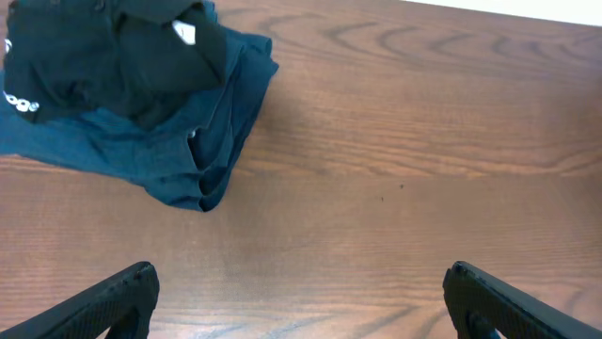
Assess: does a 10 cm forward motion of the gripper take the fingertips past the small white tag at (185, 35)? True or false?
False.

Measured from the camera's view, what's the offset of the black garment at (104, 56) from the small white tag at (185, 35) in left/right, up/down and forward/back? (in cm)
6.0 cm left, 4.5 cm down, 5.3 cm back.

